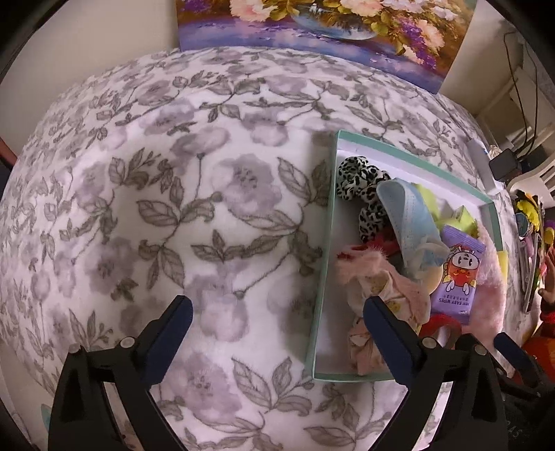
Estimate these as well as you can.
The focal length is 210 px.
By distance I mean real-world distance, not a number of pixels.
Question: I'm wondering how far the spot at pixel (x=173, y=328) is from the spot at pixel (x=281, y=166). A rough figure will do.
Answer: ~180 millimetres

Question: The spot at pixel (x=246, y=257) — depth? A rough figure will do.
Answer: Roughly 183 millimetres.

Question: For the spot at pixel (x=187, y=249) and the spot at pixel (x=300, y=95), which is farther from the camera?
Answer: The spot at pixel (x=300, y=95) is the farther one.

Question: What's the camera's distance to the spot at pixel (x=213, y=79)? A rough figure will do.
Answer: I'd estimate 253 millimetres.

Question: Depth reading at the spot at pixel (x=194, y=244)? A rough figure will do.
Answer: It's 183 millimetres away.

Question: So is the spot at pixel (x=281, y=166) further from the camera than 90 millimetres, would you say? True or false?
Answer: true

